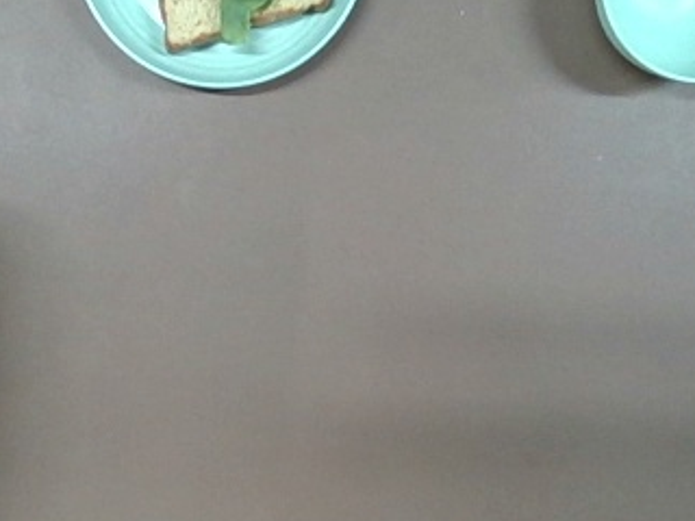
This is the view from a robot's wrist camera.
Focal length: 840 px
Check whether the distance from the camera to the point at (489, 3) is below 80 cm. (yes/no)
Yes
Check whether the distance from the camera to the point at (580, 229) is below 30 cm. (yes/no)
No
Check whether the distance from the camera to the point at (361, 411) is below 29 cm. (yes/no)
No
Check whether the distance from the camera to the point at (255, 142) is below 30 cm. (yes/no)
No
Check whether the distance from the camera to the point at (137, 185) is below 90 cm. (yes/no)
Yes
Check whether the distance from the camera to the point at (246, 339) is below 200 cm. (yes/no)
Yes
